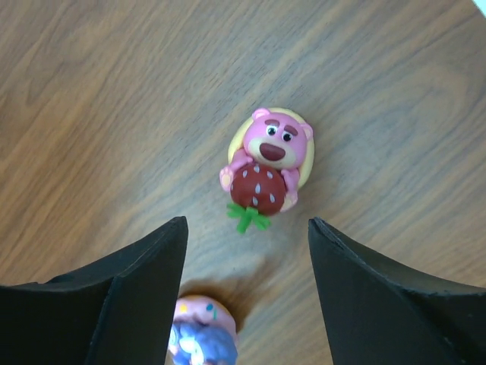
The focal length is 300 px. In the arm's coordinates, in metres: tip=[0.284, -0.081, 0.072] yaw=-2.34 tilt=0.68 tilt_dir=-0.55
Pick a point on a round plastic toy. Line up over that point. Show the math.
Round plastic toy: pixel (270, 152)
Going straight down, the gripper lands at: (248, 218)
Gap right in the picture ~ 0.009 m
Gap up in the picture ~ 0.032 m
Picture right, in the arm's axes = (cos(yaw), sin(yaw)) = (cos(-2.34), sin(-2.34)) = (-0.696, -0.718)
Picture up, in the arm's axes = (-sin(yaw), cos(yaw)) = (0.718, -0.696)
Move = gap right * picture right + gap up * picture up = 0.009 * (-0.696, -0.718) + 0.032 * (0.718, -0.696) = (0.017, -0.029) m
New position = tip + move = (0.284, -0.081) + (0.017, -0.029) = (0.301, -0.110) m
Length of the move = sqrt(0.017**2 + (-0.029)**2) = 0.034 m
Lined up to begin with (within 0.02 m)? 0.034 >= 0.02, so no
